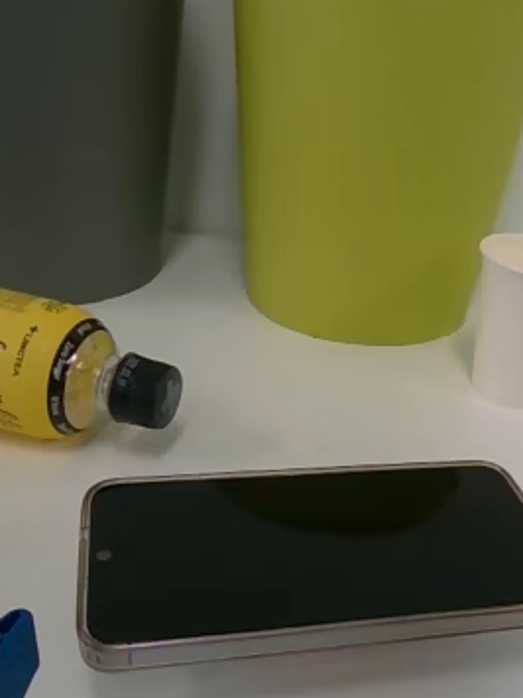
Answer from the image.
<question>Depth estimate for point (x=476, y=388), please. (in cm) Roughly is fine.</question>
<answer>45 centimetres</answer>
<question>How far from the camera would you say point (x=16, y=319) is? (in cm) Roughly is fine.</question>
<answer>34 centimetres</answer>
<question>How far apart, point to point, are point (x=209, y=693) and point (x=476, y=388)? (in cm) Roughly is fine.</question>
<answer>26 centimetres</answer>
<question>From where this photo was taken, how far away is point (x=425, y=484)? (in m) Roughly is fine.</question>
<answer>0.29 metres</answer>
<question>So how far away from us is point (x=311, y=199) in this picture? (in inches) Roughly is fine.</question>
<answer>18 inches</answer>
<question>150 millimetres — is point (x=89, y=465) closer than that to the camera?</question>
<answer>no</answer>
